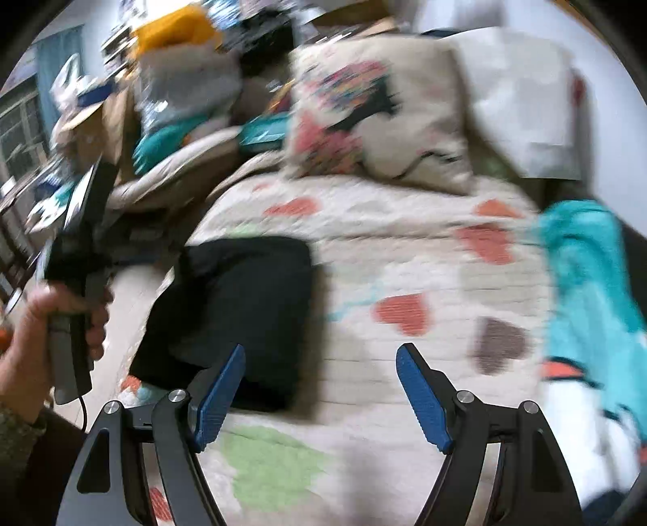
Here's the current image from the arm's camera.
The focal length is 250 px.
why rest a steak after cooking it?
Resting lets the juices settle so less runs out when you cut it.
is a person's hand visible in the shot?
Yes, there's a hand at the left edge.
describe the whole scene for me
A dark folded cloth lies on a pale quilt with heart and patch shapes, with a printed cushion behind it. A hand holds a dark handheld device on the left, and two gripper fingers with blue pads reach in from the bottom. Piled bags and boxes fill the upper left, and teal fabric hangs on the right.
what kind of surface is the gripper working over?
a quilt-covered bed or couch
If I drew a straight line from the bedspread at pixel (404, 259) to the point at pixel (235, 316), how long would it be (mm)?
~212 millimeters
